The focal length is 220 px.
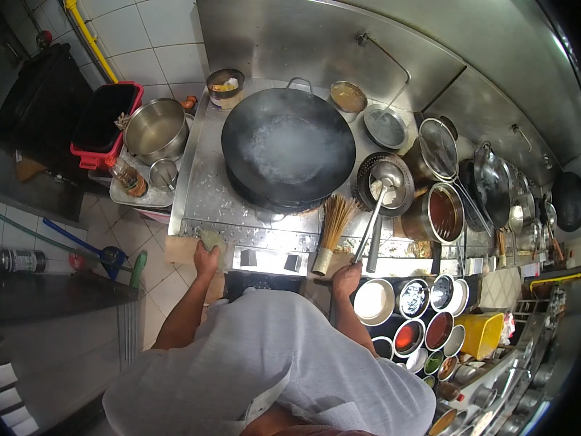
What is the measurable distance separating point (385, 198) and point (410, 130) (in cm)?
47.7

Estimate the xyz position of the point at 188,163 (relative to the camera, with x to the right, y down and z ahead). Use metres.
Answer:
(-0.391, -0.209, 0.776)

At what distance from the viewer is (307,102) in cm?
73.9

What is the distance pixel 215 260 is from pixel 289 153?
430 mm

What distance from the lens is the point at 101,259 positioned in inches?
45.66

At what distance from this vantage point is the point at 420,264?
4.680 feet

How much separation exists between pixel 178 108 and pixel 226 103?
0.705ft

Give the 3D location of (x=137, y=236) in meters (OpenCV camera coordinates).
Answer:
(-1.062, 0.144, 1.296)

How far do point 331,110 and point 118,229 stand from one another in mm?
1596

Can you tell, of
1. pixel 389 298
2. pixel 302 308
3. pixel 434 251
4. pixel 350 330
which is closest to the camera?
pixel 302 308

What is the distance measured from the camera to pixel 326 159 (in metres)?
0.735

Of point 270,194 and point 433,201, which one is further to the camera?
point 433,201

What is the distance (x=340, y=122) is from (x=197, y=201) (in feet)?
1.922

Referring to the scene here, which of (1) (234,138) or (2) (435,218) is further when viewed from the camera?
(2) (435,218)

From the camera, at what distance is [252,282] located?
1.385 m

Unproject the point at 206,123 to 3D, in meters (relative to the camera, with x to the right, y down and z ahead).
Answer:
(-0.345, -0.395, 0.829)

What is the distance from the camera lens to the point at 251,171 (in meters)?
0.674

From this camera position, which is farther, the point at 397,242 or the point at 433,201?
the point at 433,201

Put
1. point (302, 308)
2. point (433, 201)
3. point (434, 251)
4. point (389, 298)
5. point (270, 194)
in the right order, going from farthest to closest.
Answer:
1. point (433, 201)
2. point (434, 251)
3. point (389, 298)
4. point (270, 194)
5. point (302, 308)

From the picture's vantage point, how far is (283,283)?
55.39 inches

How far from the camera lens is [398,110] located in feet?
3.232

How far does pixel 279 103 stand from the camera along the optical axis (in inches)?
28.55

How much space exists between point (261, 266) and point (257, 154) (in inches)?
14.81
